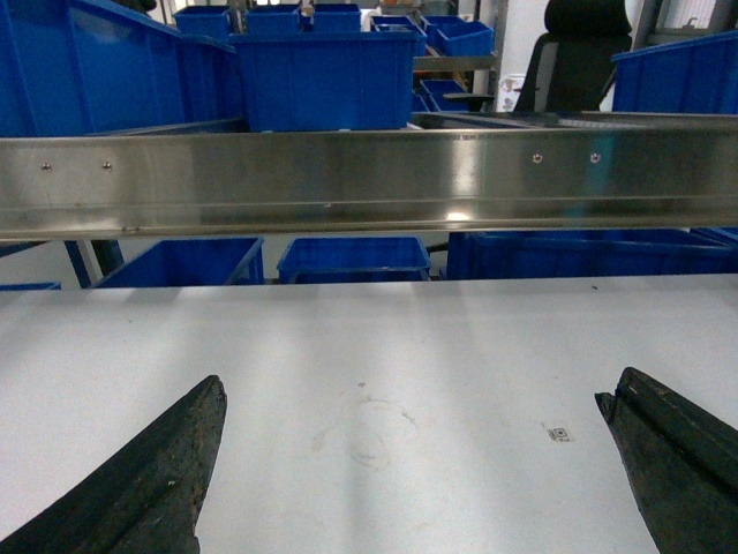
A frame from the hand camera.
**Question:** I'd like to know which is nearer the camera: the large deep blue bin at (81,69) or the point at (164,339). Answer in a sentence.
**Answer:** Comparing the large deep blue bin at (81,69) and the point at (164,339), the smaller distance from the camera belongs to the point at (164,339).

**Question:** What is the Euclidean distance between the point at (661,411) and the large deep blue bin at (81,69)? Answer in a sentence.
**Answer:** As the crow flies, the point at (661,411) to the large deep blue bin at (81,69) is 662 mm.

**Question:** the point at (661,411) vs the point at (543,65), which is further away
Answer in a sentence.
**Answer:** Between the point at (661,411) and the point at (543,65), the one lying at greater depth is the point at (543,65).

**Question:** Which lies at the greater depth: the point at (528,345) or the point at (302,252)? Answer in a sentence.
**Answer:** As for the point at (528,345) and the point at (302,252), the farther away is the point at (302,252).

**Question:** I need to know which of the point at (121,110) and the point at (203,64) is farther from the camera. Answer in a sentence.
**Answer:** From the camera's viewpoint, the farther of the point at (121,110) and the point at (203,64) is the point at (203,64).

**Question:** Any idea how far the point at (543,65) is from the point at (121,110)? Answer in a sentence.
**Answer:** The point at (543,65) and the point at (121,110) sit about 1623 mm from each other.

